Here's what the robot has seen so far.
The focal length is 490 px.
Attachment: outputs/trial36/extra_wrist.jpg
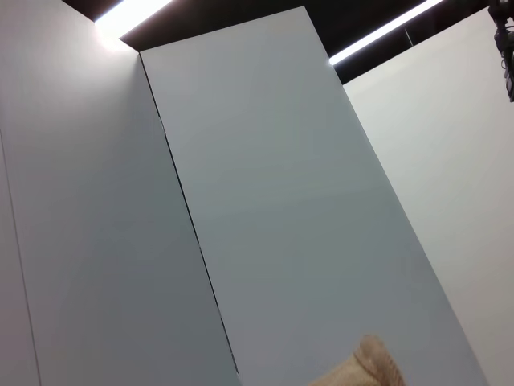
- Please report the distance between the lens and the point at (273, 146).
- Along the camera's viewing axis, the point at (273, 146) is 106.6 centimetres out.
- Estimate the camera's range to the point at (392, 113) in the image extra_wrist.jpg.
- Looking through the camera, the point at (392, 113) in the image extra_wrist.jpg is about 263.8 centimetres away.
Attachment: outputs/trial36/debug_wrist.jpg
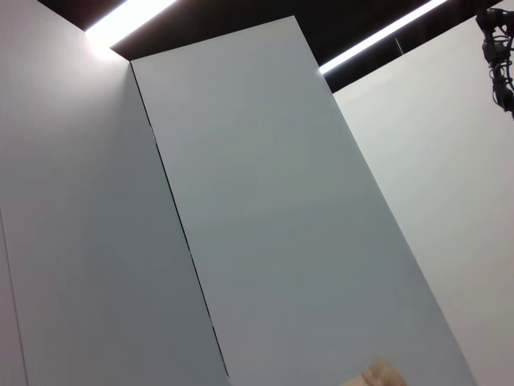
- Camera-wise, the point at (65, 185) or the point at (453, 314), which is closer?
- Between the point at (453, 314) and the point at (65, 185), the nearer to the camera turns out to be the point at (65, 185).
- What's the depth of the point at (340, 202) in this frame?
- The z-distance from the camera to the point at (340, 202) is 101.9 centimetres.
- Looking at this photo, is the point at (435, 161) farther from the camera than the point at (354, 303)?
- yes
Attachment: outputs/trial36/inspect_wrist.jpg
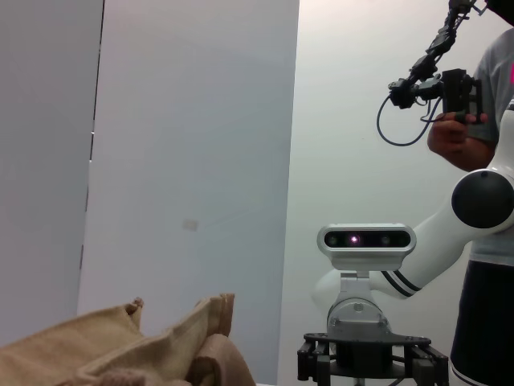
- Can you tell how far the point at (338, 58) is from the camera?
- The distance from the camera to the point at (338, 58) is 242.3 centimetres.
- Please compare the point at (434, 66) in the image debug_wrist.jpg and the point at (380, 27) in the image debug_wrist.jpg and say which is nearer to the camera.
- Of the point at (380, 27) in the image debug_wrist.jpg and the point at (434, 66) in the image debug_wrist.jpg, the one nearer the lens is the point at (434, 66) in the image debug_wrist.jpg.
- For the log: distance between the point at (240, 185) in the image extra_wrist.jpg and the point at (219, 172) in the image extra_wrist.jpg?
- The point at (240, 185) in the image extra_wrist.jpg and the point at (219, 172) in the image extra_wrist.jpg sit about 5.6 centimetres from each other.
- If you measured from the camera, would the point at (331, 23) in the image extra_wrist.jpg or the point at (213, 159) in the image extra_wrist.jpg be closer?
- Of the point at (331, 23) in the image extra_wrist.jpg and the point at (213, 159) in the image extra_wrist.jpg, nearest the camera position is the point at (213, 159) in the image extra_wrist.jpg.
